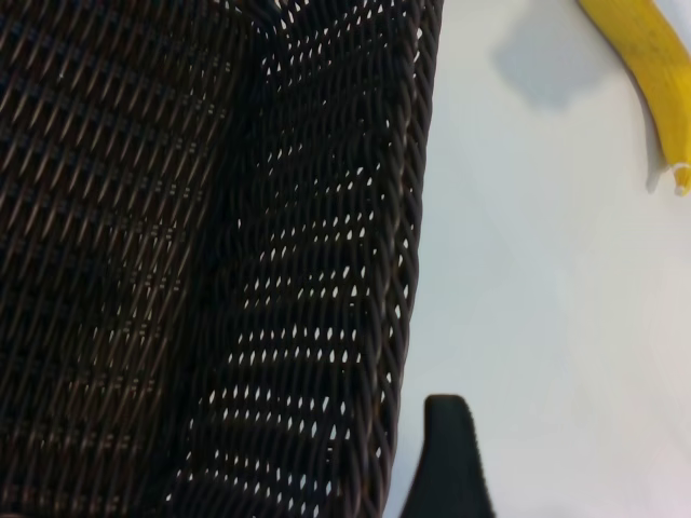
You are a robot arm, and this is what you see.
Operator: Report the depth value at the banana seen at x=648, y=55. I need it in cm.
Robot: 40.9 centimetres
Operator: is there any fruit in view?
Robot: Yes, at the top right.
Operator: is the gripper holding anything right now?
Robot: No, the visible black finger at the bottom edge isn't holding anything.
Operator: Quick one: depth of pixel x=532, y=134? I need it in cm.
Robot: 37.8 centimetres
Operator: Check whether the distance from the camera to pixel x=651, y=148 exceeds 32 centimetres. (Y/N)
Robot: Y
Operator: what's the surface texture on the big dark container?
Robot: It has a woven, wicker-like texture with small gaps between the strands.
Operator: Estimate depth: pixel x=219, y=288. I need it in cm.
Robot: 25.7 centimetres
